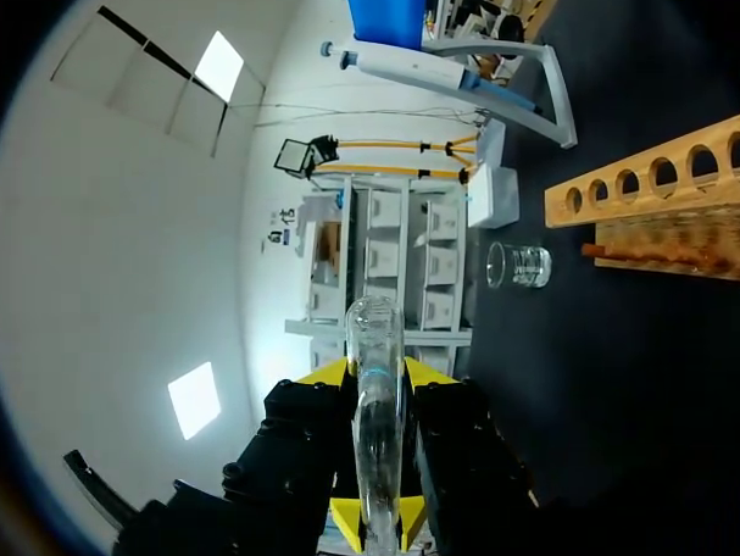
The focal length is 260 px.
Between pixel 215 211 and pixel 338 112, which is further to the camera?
pixel 338 112

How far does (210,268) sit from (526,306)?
2419 millimetres

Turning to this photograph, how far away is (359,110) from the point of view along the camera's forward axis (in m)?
2.186

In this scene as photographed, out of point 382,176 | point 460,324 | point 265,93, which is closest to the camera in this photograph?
point 382,176

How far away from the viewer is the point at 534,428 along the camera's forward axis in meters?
0.274

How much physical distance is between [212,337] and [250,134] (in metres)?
2.165

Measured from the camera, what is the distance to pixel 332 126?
2231 mm

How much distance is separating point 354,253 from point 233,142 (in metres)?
1.694

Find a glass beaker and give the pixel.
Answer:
[519,265]

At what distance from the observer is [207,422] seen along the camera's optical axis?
5.962 ft

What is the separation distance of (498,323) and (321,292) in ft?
5.027

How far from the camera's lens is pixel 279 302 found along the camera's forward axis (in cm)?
246.5

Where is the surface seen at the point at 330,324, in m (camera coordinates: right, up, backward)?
(-0.298, -0.358, -1.930)

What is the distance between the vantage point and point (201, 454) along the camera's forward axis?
166.5 cm

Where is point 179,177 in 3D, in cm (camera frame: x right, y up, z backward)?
(-150.0, 76.1, -149.3)

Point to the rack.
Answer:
(654, 183)

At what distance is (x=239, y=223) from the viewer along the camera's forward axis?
2456 mm

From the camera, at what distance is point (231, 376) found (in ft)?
7.756

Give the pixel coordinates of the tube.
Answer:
[376,348]

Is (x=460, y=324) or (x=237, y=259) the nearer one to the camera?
(x=460, y=324)
